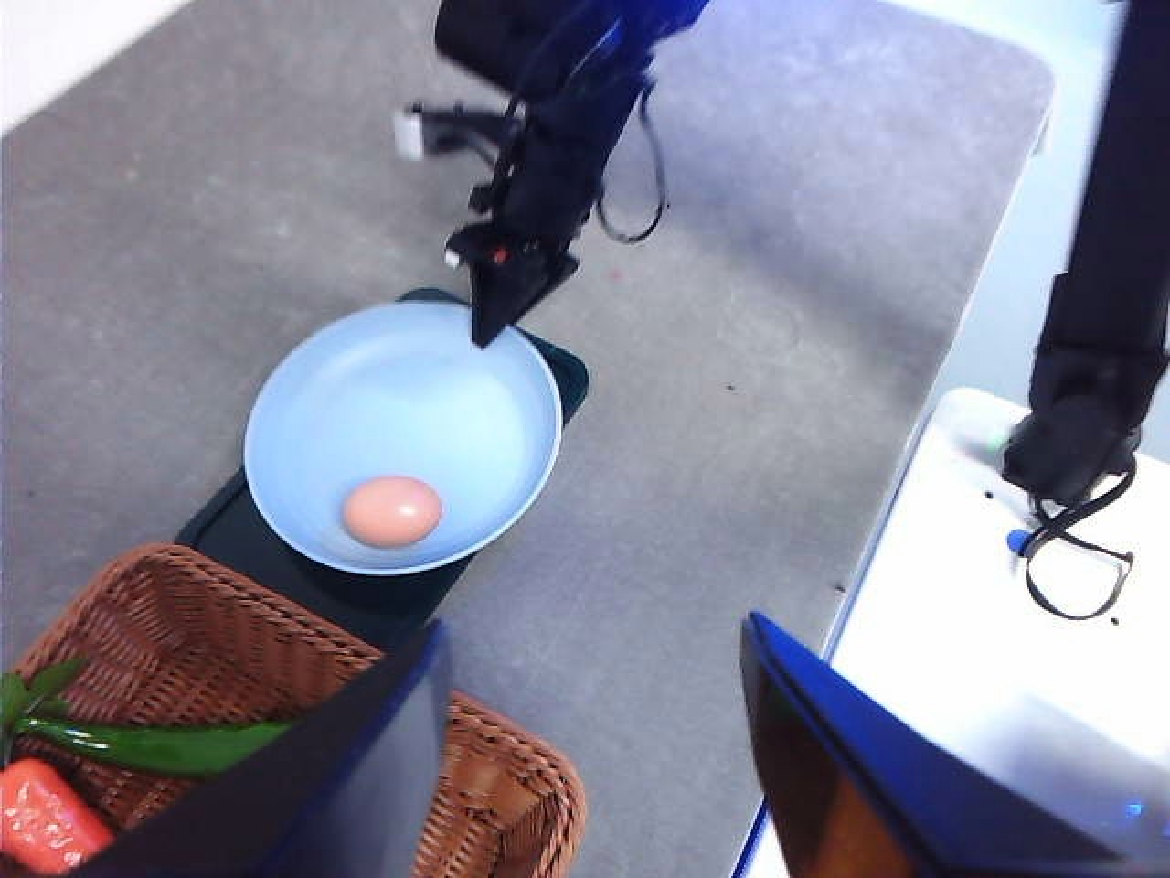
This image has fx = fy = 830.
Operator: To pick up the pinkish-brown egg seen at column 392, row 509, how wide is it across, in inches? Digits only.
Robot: 2.3
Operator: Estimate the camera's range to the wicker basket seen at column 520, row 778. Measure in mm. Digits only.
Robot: 419
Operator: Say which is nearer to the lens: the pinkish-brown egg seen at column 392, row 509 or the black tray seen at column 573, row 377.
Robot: pinkish-brown egg
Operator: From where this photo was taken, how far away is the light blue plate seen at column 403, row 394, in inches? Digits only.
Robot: 23.3
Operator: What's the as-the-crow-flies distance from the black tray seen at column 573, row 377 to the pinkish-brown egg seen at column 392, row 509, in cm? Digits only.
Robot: 17.1
